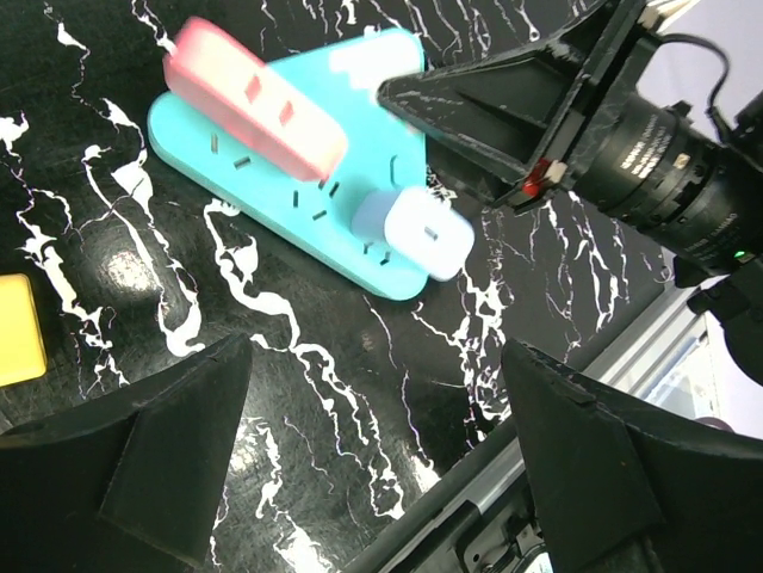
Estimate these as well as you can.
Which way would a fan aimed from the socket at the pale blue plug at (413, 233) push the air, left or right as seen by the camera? right
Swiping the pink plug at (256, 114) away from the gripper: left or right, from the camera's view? left
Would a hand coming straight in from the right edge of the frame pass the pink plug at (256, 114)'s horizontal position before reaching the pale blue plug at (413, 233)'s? no
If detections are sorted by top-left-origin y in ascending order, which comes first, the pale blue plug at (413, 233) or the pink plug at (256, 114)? the pink plug
